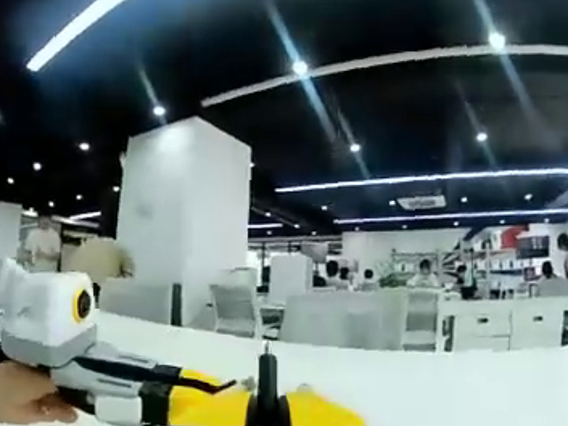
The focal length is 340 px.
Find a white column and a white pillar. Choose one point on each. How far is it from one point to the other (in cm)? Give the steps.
White column: at (8, 245), depth ≈ 616.9 cm
White pillar: at (184, 209), depth ≈ 306.0 cm
Gap across the image ≈ 516.2 cm
Depth gap = 616.9 - 306.0 = 310.9 cm
Straight-line distance = sqrt(gap across the image^2 + depth gap^2) = sqrt(516.2^2 + 310.9^2) = 602.6 cm
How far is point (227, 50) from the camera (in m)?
2.802
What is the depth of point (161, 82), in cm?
323.3
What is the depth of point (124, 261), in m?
2.471
